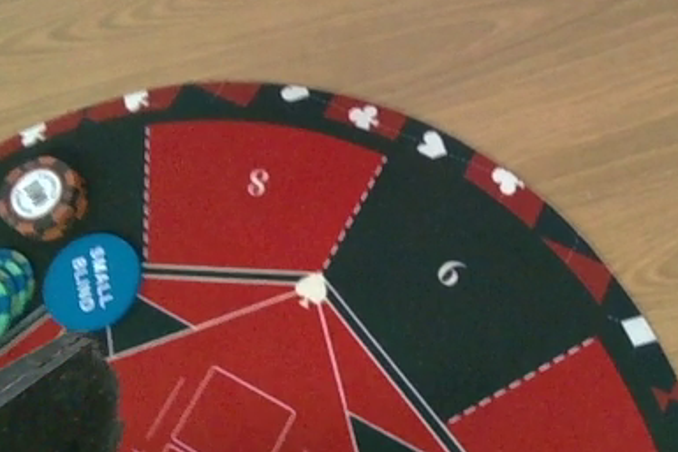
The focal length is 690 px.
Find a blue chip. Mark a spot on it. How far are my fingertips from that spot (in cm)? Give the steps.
Where the fingertips would meet: at (439, 367), depth ≈ 9.6 cm
Blue chip: at (90, 285), depth ≈ 33.7 cm
Forward = object depth − fingertip depth = 33.7 − 9.6 = 24.1 cm
Right of the fingertips ≈ -17.0 cm
Down from the fingertips ≈ 4.3 cm
Distance = √(forward² + right² + down²) = √(24.1² + (-17.0)² + 4.3²) = 29.8 cm
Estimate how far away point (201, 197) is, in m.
0.356
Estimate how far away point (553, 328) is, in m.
0.314
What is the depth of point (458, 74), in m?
0.377
